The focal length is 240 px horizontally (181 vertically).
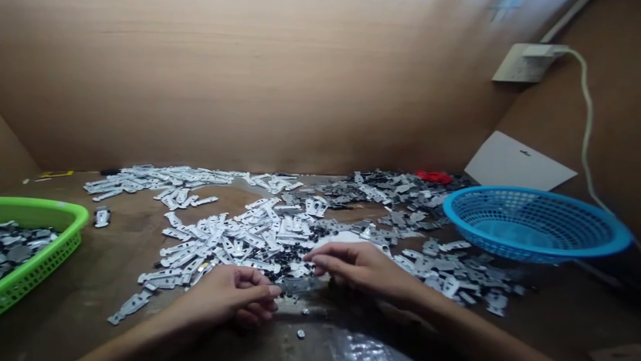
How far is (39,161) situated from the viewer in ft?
1.668

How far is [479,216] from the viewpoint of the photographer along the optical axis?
0.598m

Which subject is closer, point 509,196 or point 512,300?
point 512,300

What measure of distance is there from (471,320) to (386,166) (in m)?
0.528

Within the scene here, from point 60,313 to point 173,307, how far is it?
7.92 inches

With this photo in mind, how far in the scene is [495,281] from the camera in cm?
41.8

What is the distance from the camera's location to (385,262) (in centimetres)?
30.9

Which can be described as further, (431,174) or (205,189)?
(431,174)

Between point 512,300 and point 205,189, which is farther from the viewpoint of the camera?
point 205,189

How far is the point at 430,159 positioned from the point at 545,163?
8.86 inches

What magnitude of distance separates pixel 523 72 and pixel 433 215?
0.446m

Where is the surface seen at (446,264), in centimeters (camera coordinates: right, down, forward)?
(20.1, 18.3, 44.3)

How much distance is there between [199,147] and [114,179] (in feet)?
0.791

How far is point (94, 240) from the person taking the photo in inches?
14.62

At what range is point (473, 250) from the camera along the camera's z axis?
0.504 m

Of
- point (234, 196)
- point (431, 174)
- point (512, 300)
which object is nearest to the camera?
point (512, 300)

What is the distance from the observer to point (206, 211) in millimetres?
491

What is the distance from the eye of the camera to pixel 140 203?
1.567 ft

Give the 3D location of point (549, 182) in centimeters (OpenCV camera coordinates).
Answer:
(47.0, 0.3, 60.2)

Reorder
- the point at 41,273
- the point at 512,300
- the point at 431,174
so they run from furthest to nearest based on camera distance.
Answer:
the point at 431,174, the point at 512,300, the point at 41,273

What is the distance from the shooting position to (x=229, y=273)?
0.929 feet

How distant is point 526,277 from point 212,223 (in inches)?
21.35

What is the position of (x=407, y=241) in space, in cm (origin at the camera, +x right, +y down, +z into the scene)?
(15.8, 15.1, 49.2)
